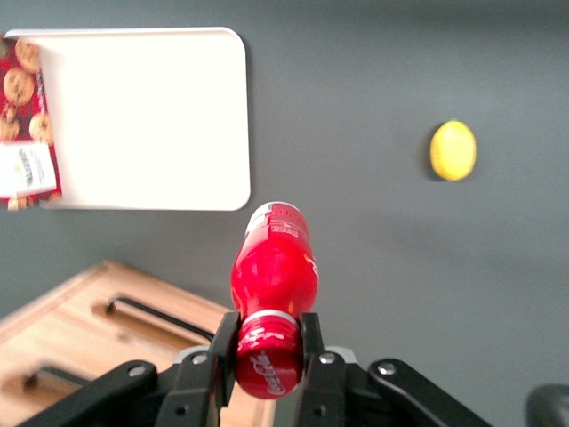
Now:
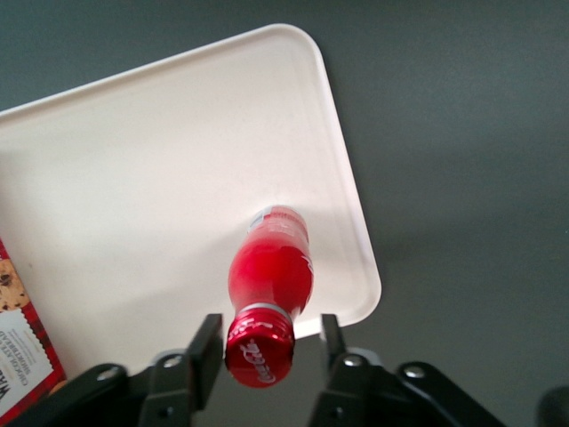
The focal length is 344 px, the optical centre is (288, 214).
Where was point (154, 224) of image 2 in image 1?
[133, 120]
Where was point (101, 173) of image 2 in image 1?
[111, 83]
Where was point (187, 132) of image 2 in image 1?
[164, 74]
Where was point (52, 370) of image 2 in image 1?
[55, 185]
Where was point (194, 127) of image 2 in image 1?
[169, 72]
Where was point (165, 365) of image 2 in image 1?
on the gripper
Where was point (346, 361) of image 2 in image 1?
on the gripper
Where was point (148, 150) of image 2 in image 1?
[140, 77]
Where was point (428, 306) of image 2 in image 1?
hidden
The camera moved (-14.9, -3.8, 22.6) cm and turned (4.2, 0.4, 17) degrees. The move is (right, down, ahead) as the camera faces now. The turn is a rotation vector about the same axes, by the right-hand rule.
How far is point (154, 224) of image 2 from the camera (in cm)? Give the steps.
Match in image 1: (133, 120)
Lens distortion: small
Corrected for the turn = (133, 120) rotated by (-4.2, -0.4, -17) degrees = (115, 195)
Shift in x = 115 − 154 = -39 px
Pixels from centre = 115 − 288 = -173 px
Depth = (focal length × move right − pixels from centre × move ahead) ÷ shift = (344 × (-14.9) − (-173) × 22.6) ÷ (-39) = (-5125.6 − (-3909.8)) ÷ (-39) = -1215.8 ÷ (-39) = 31.2 cm
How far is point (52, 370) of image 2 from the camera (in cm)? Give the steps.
Match in image 1: (55, 185)
Lens distortion: small
Corrected for the turn = (55, 185) rotated by (-4.2, -0.4, -17) degrees = (56, 280)
Shift in y = 280 − 370 = -90 px
Pixels from centre = 280 − 214 = 66 px
Depth = (focal length × move down − pixels from centre × move ahead) ÷ shift = (344 × (-3.8) − 66 × 22.6) ÷ (-90) = (-1307.2 − 1491.6) ÷ (-90) = -2798.8 ÷ (-90) = 31.1 cm
